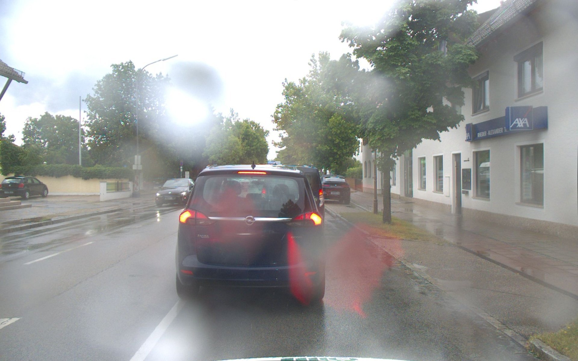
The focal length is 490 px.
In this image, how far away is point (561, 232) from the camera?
1183 centimetres

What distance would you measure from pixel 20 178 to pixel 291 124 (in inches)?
786

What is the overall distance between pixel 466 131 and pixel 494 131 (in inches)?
119

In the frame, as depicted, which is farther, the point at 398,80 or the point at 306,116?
the point at 306,116

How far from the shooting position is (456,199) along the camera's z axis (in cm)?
2011

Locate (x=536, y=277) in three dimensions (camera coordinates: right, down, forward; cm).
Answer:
(375, 147, 753)

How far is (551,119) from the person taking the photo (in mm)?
12285

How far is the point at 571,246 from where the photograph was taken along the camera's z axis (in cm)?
1118

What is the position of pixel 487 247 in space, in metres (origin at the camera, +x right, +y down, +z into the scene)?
(4.21, 1.44, 10.53)

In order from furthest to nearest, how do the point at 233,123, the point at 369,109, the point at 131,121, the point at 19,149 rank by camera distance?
1. the point at 233,123
2. the point at 131,121
3. the point at 19,149
4. the point at 369,109

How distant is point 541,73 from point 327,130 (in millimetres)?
26066

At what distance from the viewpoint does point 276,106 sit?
45155mm

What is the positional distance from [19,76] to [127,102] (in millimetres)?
16584

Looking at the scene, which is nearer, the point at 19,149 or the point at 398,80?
the point at 398,80

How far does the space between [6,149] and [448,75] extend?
33529 millimetres

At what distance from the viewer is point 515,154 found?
1437cm

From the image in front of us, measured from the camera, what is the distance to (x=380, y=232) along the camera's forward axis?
42.2ft

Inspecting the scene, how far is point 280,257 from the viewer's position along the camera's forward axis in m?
5.30

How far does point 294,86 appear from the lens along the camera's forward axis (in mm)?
41146

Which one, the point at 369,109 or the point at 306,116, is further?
the point at 306,116

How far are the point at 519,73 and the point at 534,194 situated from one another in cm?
339

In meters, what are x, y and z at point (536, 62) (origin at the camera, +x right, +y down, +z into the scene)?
(6.66, -3.00, 13.32)

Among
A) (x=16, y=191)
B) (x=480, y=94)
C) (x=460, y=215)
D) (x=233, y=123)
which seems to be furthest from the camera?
(x=233, y=123)
